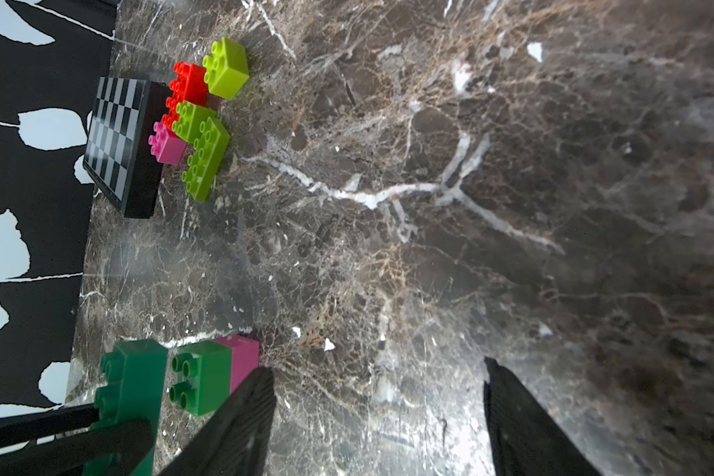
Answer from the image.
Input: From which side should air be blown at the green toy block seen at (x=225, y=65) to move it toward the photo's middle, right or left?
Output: Left.
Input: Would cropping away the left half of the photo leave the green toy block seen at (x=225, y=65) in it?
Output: No.
